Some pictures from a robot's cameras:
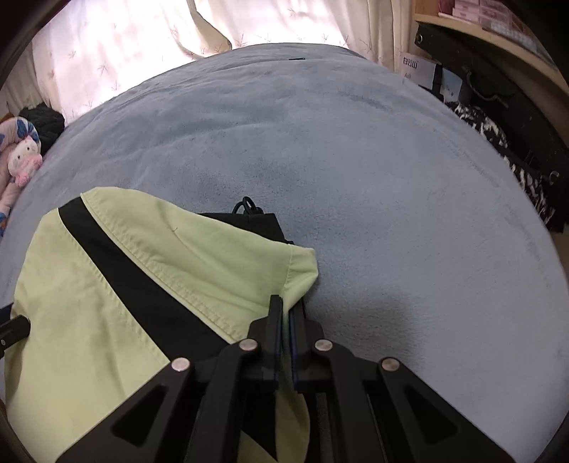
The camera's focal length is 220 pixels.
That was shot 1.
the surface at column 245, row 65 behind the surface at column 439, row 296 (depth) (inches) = 11.4
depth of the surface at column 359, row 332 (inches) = 4.1
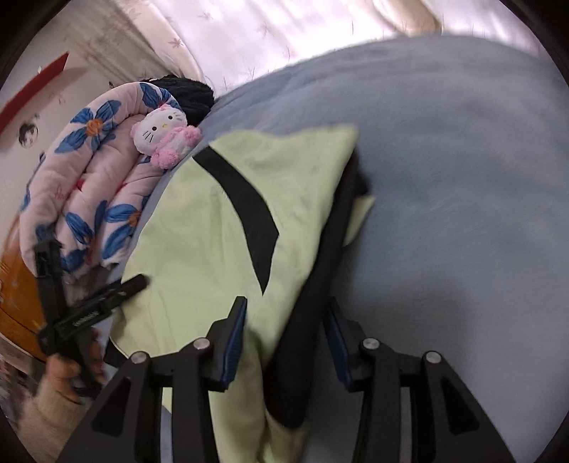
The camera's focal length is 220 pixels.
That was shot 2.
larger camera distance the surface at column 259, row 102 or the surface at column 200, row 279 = surface at column 259, row 102
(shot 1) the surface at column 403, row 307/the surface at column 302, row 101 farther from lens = surface at column 302, row 101
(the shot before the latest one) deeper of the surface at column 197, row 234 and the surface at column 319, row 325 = surface at column 197, row 234
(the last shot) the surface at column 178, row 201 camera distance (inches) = 8.1
